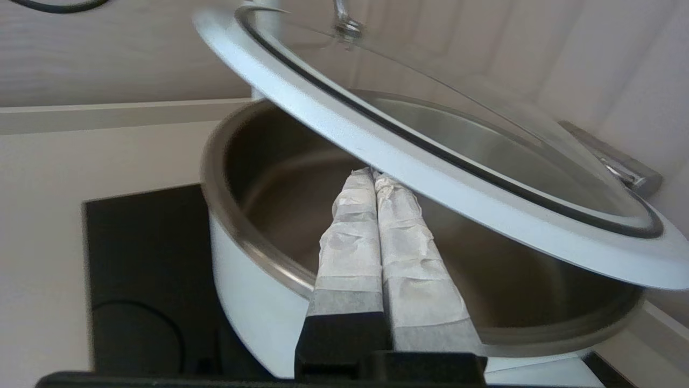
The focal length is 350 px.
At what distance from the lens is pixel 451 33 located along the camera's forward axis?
51.4 cm

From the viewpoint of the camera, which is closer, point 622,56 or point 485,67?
point 622,56

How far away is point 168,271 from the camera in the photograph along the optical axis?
0.955 ft

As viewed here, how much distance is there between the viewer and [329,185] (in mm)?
409

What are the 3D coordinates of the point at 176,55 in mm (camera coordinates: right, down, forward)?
(-255, -210, 513)

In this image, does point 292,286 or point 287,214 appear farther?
point 287,214

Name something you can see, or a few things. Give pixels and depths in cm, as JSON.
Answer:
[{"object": "open pot", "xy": [243, 280], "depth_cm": 19.7}]

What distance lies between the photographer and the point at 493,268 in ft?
1.118

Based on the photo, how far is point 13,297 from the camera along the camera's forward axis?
25.0 cm

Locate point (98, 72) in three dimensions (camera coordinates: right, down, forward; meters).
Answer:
(-0.346, -0.171, 0.474)

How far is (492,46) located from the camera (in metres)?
0.460

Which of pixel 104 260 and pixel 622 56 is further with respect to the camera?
pixel 622 56

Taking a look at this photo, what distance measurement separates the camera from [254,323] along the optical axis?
0.209 metres

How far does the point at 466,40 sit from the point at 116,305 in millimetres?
517

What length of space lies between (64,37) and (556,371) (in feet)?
2.011

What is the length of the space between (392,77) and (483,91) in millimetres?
168

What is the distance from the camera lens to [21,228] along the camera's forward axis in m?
0.302

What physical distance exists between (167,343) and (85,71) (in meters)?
0.423
